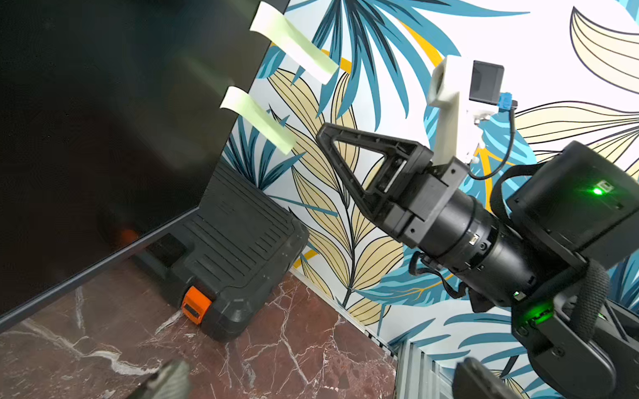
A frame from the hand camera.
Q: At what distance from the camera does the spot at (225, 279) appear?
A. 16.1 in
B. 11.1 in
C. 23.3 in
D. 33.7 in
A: A.
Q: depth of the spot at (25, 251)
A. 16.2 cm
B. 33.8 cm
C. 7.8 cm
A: A.
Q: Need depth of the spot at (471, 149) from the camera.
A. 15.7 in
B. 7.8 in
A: B.
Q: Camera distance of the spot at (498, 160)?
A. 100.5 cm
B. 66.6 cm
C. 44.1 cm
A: C.
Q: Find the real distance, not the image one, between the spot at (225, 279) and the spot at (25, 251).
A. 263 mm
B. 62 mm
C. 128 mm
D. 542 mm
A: A.
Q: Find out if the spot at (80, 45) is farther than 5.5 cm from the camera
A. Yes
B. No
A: A.
